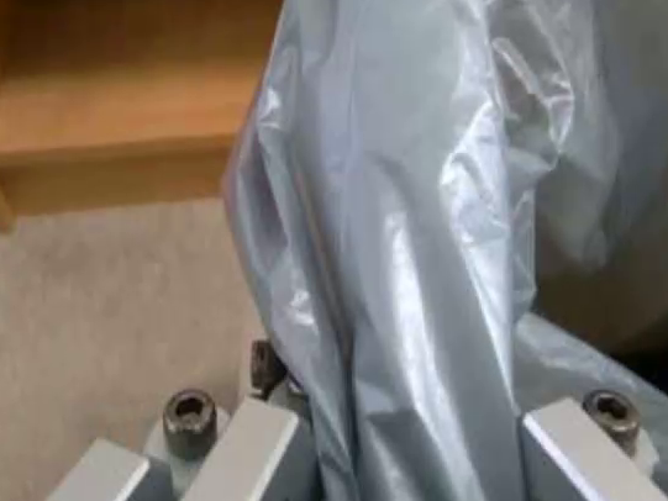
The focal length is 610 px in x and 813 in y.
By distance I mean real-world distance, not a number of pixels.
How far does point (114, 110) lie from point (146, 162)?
0.044m

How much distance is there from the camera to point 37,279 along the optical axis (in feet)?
1.638

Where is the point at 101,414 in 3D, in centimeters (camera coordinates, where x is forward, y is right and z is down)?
(44.4, -17.3, 9.1)

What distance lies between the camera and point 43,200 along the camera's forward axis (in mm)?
522

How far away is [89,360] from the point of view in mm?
465

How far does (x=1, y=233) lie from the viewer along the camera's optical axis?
0.522 m

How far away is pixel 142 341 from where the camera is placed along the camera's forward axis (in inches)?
18.75

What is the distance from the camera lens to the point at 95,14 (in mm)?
579

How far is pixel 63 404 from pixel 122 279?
0.302 feet

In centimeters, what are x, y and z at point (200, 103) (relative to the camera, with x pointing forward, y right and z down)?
(52.0, -11.7, -9.7)

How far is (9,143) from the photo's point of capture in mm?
481

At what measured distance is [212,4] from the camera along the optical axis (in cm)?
59.9

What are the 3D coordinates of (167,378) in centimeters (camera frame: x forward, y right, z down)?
(46.2, -12.9, 7.4)

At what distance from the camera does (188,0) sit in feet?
1.966
